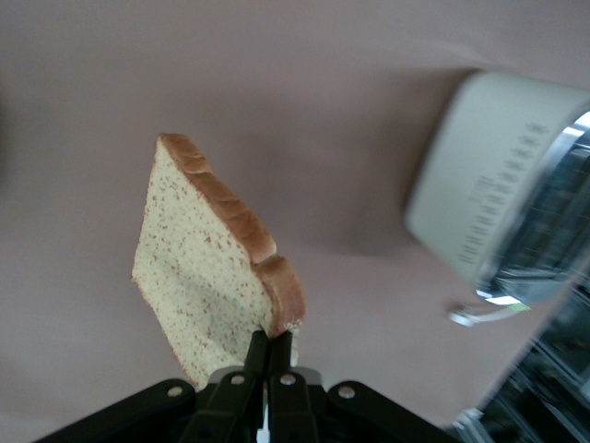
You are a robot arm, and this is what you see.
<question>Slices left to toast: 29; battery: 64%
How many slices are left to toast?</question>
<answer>There are 29 slices left to toast.</answer>
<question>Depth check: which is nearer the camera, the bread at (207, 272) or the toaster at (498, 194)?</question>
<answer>The bread</answer>
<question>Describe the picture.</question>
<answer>A black gripper holds a slice of speckled bread with a brown crust above a plain pale surface, with a white and shiny appliance that looks like a toaster at the right.</answer>
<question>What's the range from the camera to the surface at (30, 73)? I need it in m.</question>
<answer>About 0.325 m</answer>
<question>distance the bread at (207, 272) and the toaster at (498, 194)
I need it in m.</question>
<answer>About 0.339 m</answer>
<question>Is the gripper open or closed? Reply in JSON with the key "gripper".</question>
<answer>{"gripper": "closed"}</answer>
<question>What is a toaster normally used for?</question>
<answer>It is normally used for browning slices of bread with heat.</answer>
